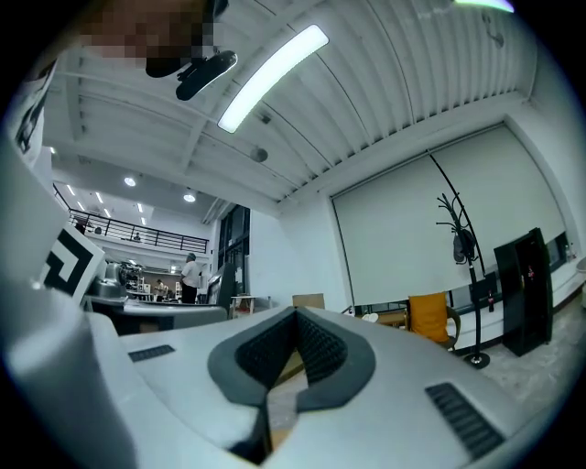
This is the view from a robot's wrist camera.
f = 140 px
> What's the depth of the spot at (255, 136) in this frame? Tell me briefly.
In this image, the depth of the spot at (255, 136) is roughly 150.1 cm.
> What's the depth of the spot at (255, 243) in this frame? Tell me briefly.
In this image, the depth of the spot at (255, 243) is roughly 346.9 cm.
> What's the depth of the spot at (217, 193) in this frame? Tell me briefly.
In this image, the depth of the spot at (217, 193) is roughly 208.2 cm.
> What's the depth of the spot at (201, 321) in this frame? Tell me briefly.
In this image, the depth of the spot at (201, 321) is roughly 9.9 cm.
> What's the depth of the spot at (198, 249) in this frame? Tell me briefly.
In this image, the depth of the spot at (198, 249) is roughly 613.4 cm.
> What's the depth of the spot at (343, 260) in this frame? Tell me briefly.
In this image, the depth of the spot at (343, 260) is roughly 199.3 cm.
